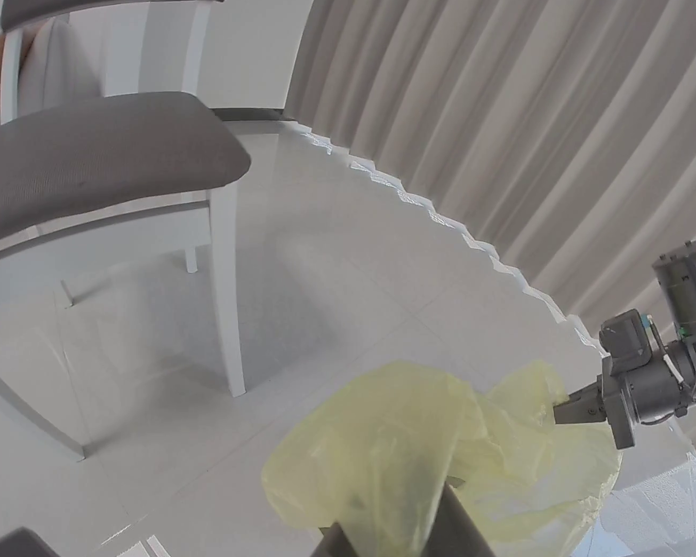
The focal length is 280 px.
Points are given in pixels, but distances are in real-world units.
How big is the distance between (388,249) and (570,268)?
0.855 meters

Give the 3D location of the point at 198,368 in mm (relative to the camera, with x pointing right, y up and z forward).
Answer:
(-321, -180, 539)

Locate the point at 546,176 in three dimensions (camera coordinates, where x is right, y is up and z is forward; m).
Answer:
(0.840, 0.473, 0.991)

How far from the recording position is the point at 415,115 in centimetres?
136.9

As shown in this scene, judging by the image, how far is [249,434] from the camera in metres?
0.466

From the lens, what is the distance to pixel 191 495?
14.11 inches

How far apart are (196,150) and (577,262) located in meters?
1.386

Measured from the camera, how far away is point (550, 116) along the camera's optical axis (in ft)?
2.884

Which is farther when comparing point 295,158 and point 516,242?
point 295,158

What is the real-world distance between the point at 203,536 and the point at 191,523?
3.0cm

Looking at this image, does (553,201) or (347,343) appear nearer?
(347,343)

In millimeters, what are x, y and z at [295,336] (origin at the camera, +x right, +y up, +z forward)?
(-128, -138, 658)

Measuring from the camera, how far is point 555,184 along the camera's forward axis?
3.070ft

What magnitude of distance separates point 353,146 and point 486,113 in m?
0.814

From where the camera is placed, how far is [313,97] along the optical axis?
177.2 cm

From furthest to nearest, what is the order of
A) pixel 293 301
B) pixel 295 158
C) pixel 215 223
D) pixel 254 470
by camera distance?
pixel 295 158 > pixel 293 301 > pixel 254 470 > pixel 215 223

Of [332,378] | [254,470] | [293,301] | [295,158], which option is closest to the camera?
[254,470]

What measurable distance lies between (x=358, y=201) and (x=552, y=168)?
88.8cm

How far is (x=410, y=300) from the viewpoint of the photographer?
86.0cm

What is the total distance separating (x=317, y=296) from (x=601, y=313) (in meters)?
1.235

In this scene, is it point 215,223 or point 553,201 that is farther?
point 553,201

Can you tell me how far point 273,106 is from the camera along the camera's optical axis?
1.924 metres

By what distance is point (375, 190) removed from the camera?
4.760ft
